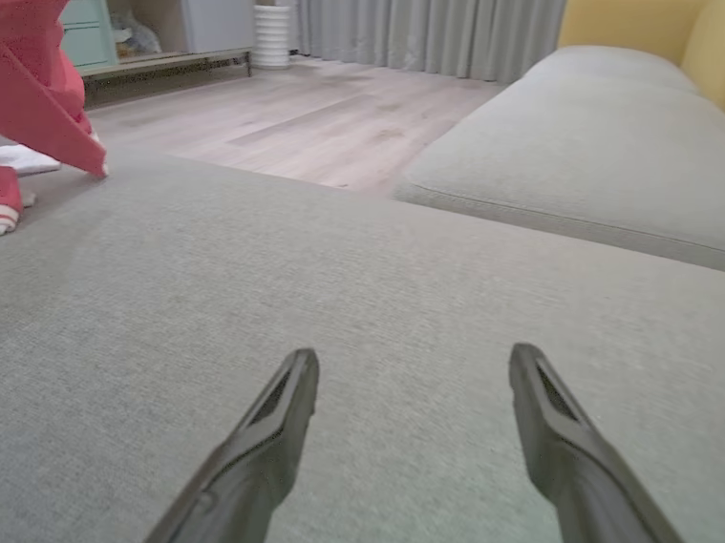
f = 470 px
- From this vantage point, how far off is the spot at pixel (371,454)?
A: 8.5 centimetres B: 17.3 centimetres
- B: 17.3 centimetres
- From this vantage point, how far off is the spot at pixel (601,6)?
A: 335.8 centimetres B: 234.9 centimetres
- B: 234.9 centimetres
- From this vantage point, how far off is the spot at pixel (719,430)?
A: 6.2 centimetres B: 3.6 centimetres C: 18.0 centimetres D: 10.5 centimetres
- C: 18.0 centimetres
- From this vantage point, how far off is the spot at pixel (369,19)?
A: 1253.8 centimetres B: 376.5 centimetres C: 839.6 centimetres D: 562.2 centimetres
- B: 376.5 centimetres
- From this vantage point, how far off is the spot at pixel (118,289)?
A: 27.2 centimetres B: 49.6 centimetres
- A: 27.2 centimetres
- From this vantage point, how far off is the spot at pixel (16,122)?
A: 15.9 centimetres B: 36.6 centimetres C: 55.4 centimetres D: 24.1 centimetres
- B: 36.6 centimetres
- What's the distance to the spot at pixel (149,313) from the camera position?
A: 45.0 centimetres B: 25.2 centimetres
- B: 25.2 centimetres
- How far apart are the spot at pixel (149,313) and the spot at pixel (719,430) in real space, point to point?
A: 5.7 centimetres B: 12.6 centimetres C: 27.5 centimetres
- C: 27.5 centimetres
